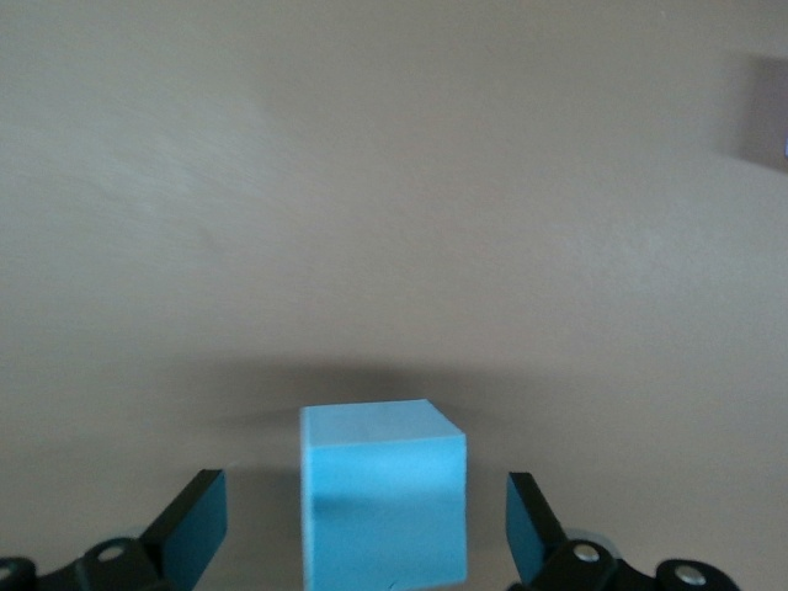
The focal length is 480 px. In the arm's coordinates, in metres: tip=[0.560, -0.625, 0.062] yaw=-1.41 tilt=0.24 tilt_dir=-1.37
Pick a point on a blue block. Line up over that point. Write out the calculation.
Blue block: at (382, 493)
Going straight down, the gripper lands at: (367, 481)
Gap right in the picture ≈ 0.004 m
Gap up in the picture ≈ -0.003 m
Picture right, in the arm's axes = (cos(yaw), sin(yaw)) = (cos(-1.41), sin(-1.41)) = (0.160, -0.987)
Picture up, in the arm's axes = (-sin(yaw), cos(yaw)) = (0.987, 0.160)
Move = gap right * picture right + gap up * picture up = 0.004 * (0.160, -0.987) + (-0.003) * (0.987, 0.160) = (-0.002, -0.004) m
Goal = tip + move = (0.560, -0.625) + (-0.002, -0.004) = (0.558, -0.629) m
Length of the move = sqrt((-0.002)^2 + (-0.004)^2) = 0.004 m
Already lined up (within 0.02 m)? 0.004 < 0.02, so yes
